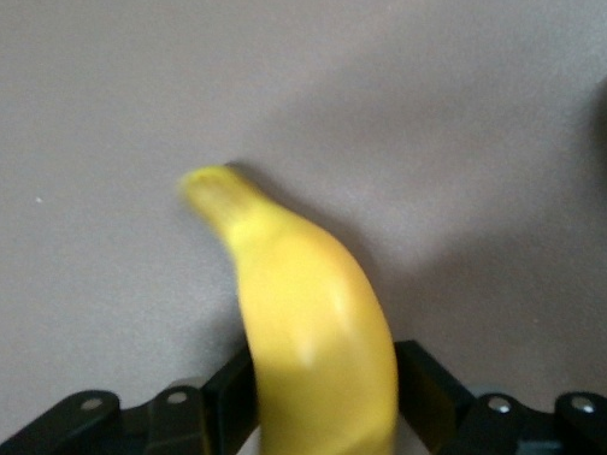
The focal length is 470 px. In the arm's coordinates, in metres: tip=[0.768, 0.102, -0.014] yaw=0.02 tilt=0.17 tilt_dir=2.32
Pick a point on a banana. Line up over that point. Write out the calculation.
Banana: pixel (319, 341)
Where the gripper would land: (338, 369)
Error right in the image ~ 0.004 m
Error up in the image ~ 0.023 m
Image right, in the arm's axes = (cos(yaw), sin(yaw)) = (cos(0.02), sin(0.02)) = (1.000, 0.020)
Image up, in the arm's axes = (-sin(yaw), cos(yaw)) = (-0.020, 1.000)
Move = error right * image right + error up * image up = 0.004 * (1.000, 0.020) + 0.023 * (-0.020, 1.000) = (0.004, 0.023) m
Target = tip + move = (0.768, 0.102) + (0.004, 0.023) = (0.772, 0.125) m
Distance to move = sqrt(0.004**2 + 0.023**2) = 0.023 m
Already lined up (within 0.02 m)? 0.023 >= 0.02, so no
